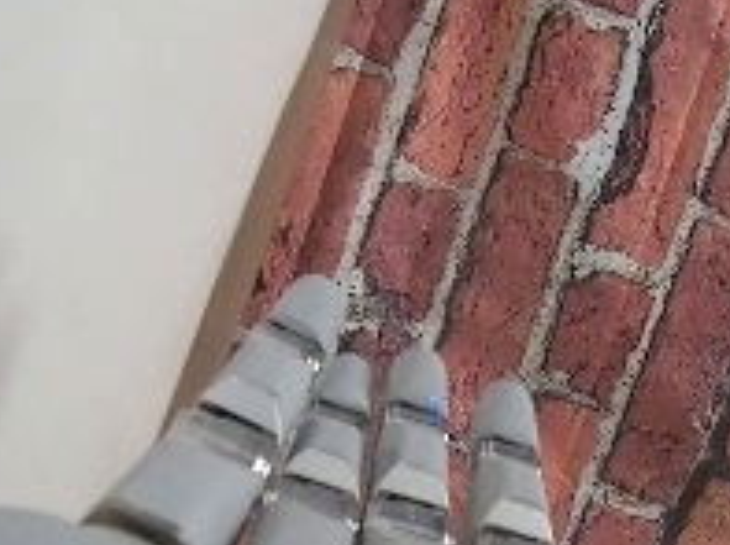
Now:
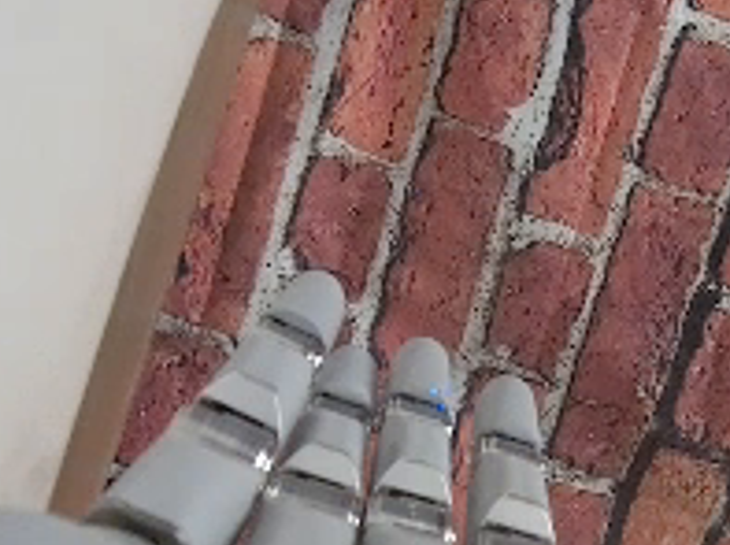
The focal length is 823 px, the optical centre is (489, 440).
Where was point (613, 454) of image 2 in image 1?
[666, 481]
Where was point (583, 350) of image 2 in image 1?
[640, 379]
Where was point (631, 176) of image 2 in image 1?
[695, 210]
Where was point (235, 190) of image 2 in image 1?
[312, 212]
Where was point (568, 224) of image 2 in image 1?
[631, 255]
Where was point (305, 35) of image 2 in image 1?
[384, 66]
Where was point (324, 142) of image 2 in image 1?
[397, 169]
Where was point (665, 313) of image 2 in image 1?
[723, 345]
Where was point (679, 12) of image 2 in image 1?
out of view
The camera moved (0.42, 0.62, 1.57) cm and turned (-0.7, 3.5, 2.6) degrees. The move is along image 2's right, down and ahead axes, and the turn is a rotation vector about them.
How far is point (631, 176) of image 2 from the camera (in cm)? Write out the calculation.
Match in image 1: (695, 210)
Lens distortion: small, but non-square pixels can throw off triangulation
Depth by eye ≈ 54.2 cm
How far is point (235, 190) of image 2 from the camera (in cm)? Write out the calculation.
Match in image 1: (312, 212)
Lens distortion: small, but non-square pixels can throw off triangulation
Depth by eye ≈ 54.4 cm
